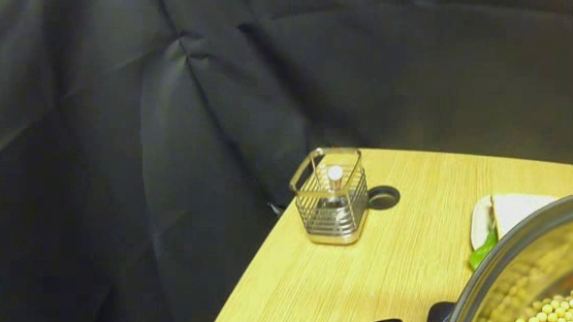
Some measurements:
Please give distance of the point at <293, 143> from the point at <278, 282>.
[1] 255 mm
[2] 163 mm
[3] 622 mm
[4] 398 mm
4
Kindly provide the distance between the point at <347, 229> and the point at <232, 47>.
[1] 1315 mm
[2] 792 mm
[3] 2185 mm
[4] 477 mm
4
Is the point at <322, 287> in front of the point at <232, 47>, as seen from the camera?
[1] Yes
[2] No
1
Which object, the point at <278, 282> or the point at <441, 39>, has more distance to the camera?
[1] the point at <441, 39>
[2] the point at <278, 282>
1
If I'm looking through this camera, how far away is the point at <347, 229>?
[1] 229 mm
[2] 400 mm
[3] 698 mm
2
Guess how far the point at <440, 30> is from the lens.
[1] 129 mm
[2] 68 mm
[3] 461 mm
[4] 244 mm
3
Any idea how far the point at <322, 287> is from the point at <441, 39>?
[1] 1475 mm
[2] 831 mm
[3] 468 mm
3
